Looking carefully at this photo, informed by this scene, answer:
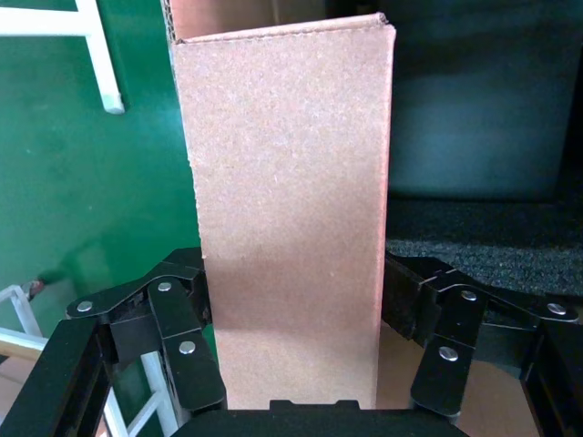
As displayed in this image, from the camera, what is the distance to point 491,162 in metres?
0.39

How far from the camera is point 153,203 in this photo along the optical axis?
1332 millimetres

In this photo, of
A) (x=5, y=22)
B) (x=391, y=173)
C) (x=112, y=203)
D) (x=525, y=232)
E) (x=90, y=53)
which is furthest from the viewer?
(x=112, y=203)

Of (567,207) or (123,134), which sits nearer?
(567,207)

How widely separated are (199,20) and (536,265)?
0.30m

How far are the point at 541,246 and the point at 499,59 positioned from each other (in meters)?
0.16

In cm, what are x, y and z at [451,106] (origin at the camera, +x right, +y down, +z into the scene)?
(14.5, -10.2, 37.3)

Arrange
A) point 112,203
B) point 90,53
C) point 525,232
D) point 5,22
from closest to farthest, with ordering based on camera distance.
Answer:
point 525,232 → point 5,22 → point 90,53 → point 112,203

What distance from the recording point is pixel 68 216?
150.8 centimetres

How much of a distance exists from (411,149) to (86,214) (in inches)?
55.25

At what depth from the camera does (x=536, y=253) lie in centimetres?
31.6

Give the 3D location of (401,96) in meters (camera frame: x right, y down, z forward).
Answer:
(0.102, -0.114, 0.382)

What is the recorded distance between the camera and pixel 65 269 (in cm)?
170.0

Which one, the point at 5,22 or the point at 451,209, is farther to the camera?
the point at 5,22

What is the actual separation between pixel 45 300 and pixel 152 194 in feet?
3.55

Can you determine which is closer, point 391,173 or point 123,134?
point 391,173

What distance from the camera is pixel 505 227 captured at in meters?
0.35

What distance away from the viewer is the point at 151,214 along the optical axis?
136.0cm

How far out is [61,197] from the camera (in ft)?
4.82

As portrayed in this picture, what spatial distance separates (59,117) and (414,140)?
128.5 centimetres

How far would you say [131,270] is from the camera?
1.55 meters

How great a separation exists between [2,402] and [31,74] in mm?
1006

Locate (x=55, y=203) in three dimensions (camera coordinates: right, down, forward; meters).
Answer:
(-0.938, -0.060, 1.498)
